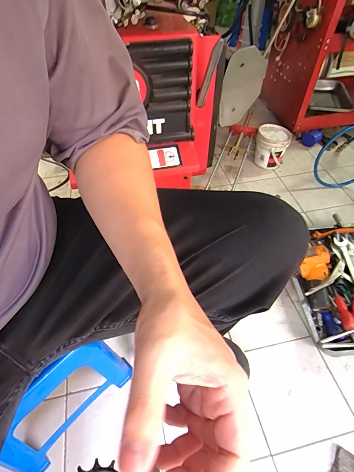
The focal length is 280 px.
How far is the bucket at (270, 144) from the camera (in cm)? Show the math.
Edges: (270, 123), (270, 169)
True size ≈ 17.6 cm
Size in the image = 169 − 123 = 46 px
Distance = focal length × true size ÷ size in the image = 280 × 17.6 ÷ 46 = 107.1 cm
